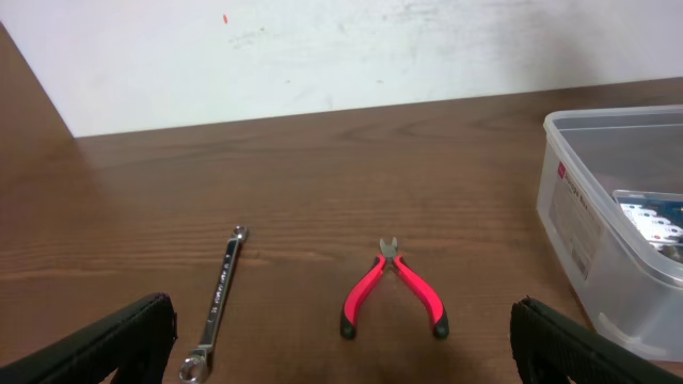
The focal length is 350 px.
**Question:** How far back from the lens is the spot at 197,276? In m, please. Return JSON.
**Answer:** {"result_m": 0.331}

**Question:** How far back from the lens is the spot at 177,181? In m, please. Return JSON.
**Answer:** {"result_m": 0.478}

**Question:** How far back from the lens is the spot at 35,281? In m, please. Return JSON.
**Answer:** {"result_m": 0.353}

